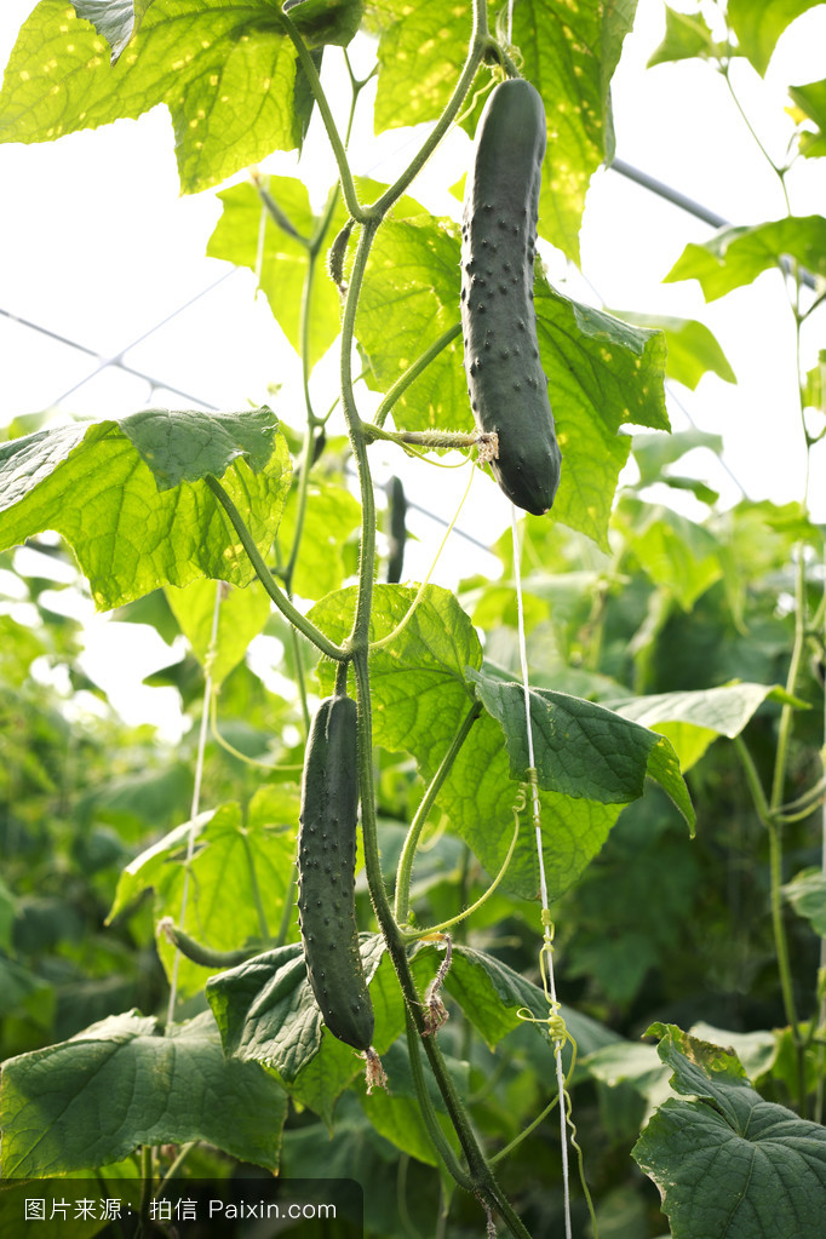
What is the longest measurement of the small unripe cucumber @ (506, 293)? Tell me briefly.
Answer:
Probably 174 mm.
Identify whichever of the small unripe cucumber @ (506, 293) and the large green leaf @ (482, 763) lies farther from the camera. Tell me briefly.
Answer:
The large green leaf is the farther one.
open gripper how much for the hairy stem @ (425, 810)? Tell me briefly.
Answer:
Maybe 5 mm.
